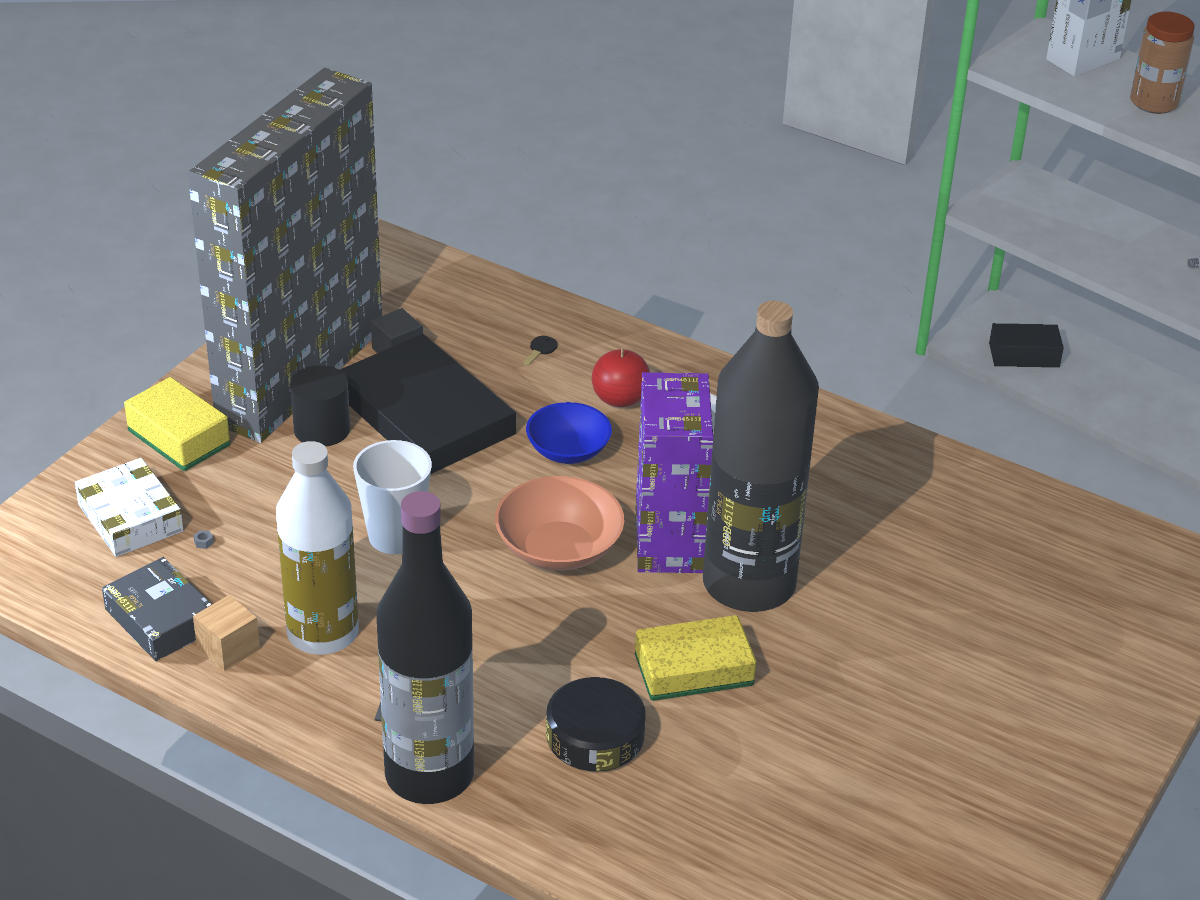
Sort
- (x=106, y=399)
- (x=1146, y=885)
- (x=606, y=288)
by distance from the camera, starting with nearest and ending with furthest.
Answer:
(x=1146, y=885) < (x=106, y=399) < (x=606, y=288)

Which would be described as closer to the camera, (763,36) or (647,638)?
(647,638)

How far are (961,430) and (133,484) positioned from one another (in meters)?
1.763

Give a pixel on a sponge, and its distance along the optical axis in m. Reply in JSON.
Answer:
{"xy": [177, 423], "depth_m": 2.176}

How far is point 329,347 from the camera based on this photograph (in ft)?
7.458

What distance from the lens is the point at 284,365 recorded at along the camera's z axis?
2204 millimetres

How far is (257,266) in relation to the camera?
2097mm

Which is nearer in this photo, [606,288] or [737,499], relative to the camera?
[737,499]

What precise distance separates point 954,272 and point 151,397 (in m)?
2.007

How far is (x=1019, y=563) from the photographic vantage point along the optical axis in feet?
6.922

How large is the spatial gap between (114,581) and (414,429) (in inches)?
13.44

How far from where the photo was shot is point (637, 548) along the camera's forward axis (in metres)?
2.098

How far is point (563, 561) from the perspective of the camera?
2041 mm

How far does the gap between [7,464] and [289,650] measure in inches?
61.99

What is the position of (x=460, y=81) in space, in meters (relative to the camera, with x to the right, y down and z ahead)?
(-0.272, -0.718, 4.339)

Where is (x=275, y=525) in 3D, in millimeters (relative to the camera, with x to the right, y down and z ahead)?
(-309, 72, 2123)

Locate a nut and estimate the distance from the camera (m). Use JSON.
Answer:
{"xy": [201, 542], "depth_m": 2.090}

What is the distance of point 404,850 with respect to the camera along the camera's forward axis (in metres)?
2.866

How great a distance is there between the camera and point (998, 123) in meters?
4.272
